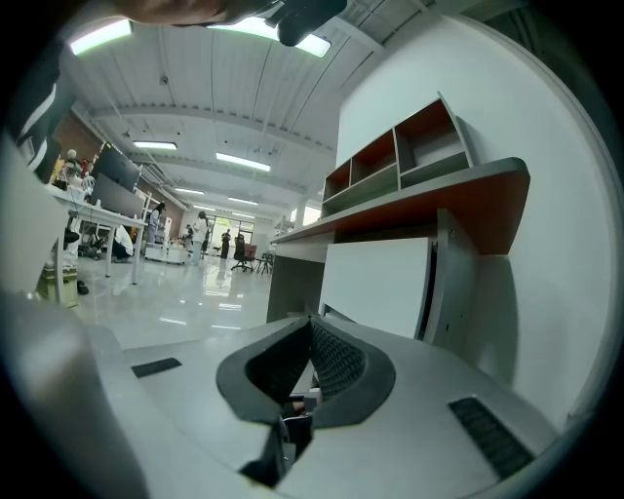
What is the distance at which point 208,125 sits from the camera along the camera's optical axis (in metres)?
2.048

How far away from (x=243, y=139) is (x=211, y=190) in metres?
2.499

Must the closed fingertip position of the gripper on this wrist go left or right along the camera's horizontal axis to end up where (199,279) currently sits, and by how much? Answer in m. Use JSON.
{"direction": "left", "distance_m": 2.077}

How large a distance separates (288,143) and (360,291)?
3064mm

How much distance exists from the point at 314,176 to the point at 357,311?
13.377 ft

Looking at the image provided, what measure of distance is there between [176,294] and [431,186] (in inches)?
95.03

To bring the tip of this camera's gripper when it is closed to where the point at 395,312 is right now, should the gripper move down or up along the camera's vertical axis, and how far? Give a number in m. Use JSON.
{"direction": "down", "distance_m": 0.022}

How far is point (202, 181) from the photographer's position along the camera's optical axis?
402.9 centimetres

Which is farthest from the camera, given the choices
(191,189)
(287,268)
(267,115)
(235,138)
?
(191,189)

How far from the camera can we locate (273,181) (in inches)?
158.21

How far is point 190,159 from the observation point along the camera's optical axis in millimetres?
3089

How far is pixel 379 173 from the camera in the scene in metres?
0.576

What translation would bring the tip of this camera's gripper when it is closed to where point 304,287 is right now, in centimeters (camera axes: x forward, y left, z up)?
(82.9, 3.5, -22.0)

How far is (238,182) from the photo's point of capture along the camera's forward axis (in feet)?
13.408

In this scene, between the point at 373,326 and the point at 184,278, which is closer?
the point at 373,326

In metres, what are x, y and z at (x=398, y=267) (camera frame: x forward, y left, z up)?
(0.154, -0.099, -0.025)

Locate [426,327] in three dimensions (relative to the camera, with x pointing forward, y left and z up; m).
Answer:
(0.115, -0.116, -0.083)

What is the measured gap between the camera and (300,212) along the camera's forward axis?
13.750 ft

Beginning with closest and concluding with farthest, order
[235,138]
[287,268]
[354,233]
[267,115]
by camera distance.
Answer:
1. [354,233]
2. [287,268]
3. [267,115]
4. [235,138]

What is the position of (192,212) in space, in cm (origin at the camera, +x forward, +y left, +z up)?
(406.4, 390.8, 108.4)

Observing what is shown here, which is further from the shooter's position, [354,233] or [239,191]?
[239,191]

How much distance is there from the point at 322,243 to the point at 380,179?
48.4 cm

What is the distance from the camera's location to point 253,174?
12.503 feet

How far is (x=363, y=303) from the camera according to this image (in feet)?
0.631

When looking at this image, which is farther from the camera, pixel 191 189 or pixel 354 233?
pixel 191 189

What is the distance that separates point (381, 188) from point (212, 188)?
17.404 ft

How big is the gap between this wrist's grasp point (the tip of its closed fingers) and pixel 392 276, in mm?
116
